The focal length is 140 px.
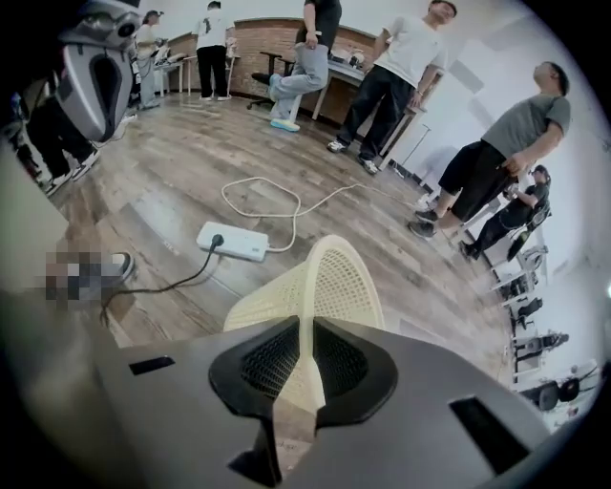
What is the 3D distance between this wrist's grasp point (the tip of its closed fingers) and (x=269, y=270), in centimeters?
36.8

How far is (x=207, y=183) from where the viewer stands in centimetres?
55.7

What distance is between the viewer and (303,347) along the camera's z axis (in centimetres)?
10.3

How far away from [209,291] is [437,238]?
1706 mm

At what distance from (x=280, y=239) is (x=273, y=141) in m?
0.90

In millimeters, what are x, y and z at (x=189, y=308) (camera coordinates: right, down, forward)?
(-327, 173, 316)

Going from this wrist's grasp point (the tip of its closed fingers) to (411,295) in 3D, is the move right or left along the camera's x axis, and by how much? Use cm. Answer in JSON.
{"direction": "right", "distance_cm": 53.5}

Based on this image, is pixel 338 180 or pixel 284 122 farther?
pixel 284 122

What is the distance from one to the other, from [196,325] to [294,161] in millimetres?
984

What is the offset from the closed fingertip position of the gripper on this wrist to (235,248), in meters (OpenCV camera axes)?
(-0.218, -0.043, 0.317)

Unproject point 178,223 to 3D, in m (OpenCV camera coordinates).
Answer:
(-0.476, -0.083, 0.422)

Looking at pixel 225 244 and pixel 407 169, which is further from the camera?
pixel 407 169

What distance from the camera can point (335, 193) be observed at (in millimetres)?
815

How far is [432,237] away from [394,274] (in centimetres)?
84.6

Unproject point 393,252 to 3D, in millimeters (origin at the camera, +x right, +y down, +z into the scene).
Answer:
(477, 39, 727)

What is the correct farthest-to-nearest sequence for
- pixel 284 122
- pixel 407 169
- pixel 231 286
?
pixel 407 169
pixel 284 122
pixel 231 286

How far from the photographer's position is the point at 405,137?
105.5cm

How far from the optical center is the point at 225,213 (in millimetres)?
511

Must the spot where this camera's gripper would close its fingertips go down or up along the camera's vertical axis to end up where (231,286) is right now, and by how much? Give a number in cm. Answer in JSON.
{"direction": "down", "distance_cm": 6.7}

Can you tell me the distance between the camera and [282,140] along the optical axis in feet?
3.31

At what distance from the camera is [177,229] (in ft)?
1.34

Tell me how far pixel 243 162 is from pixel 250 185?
21.8 cm

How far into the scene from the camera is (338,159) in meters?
1.14

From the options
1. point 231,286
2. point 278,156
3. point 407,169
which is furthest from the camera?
point 407,169

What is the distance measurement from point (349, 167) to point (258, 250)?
1089mm

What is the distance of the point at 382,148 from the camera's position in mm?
1724

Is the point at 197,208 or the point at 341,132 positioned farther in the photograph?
the point at 341,132
